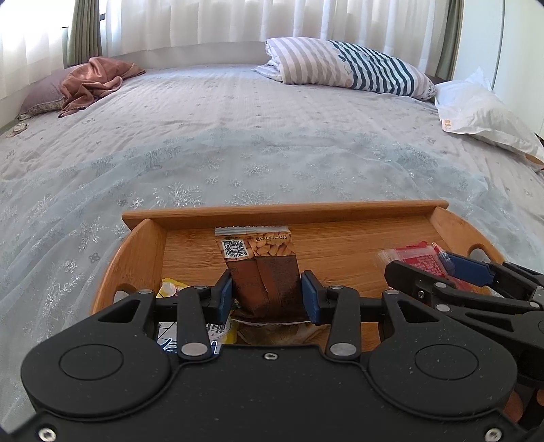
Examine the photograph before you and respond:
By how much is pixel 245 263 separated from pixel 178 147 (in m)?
0.259

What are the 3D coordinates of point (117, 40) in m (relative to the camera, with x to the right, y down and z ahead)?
(-0.904, -1.029, 1.025)

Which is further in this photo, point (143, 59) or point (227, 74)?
point (143, 59)

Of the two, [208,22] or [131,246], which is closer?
[131,246]

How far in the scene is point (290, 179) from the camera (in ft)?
1.056

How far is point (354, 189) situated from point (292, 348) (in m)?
0.285

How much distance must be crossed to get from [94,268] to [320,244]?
207 mm

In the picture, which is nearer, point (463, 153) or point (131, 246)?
point (131, 246)

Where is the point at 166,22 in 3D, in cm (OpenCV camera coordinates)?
(-59.5, -108.9, 104.1)

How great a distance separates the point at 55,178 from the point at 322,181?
0.391 m

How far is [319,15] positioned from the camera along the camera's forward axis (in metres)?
1.105

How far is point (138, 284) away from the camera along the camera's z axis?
16.2 centimetres

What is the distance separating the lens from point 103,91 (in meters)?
0.706

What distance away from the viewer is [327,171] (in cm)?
34.7

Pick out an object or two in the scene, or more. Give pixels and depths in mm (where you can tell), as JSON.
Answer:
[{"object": "yellow packet", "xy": [170, 287], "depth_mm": 167}, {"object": "brown peanut packet", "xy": [262, 272], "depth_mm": 142}, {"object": "wooden tray", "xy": [286, 209], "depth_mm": 238}, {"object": "white pillow", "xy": [483, 112]}, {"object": "pink cloth", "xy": [95, 82], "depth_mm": 713}, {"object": "striped pillow", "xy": [350, 65], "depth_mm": 942}]

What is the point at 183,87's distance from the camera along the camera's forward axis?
0.764 m

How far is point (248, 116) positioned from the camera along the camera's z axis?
525 mm

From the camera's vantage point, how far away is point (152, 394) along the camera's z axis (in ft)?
0.133
